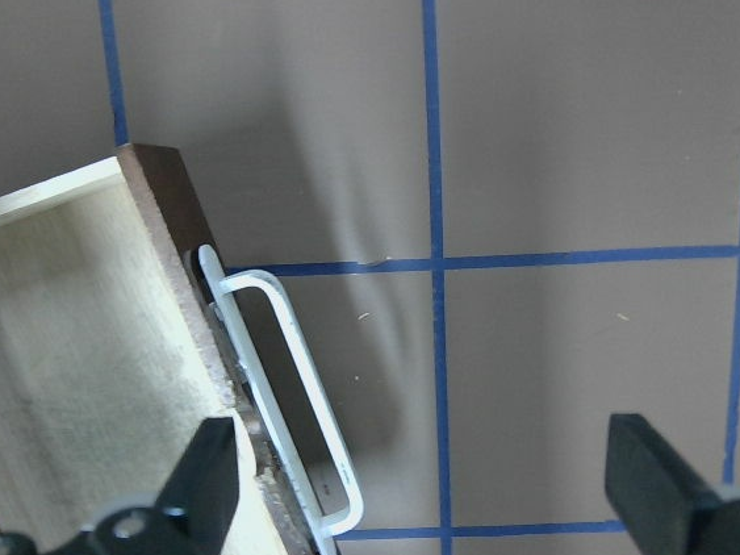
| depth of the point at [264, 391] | 35.1 centimetres. |
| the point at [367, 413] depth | 51.1 centimetres. |
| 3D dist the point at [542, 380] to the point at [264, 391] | 25.1 centimetres. |
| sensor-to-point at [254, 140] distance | 46.9 centimetres. |
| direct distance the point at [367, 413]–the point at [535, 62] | 30.4 centimetres. |
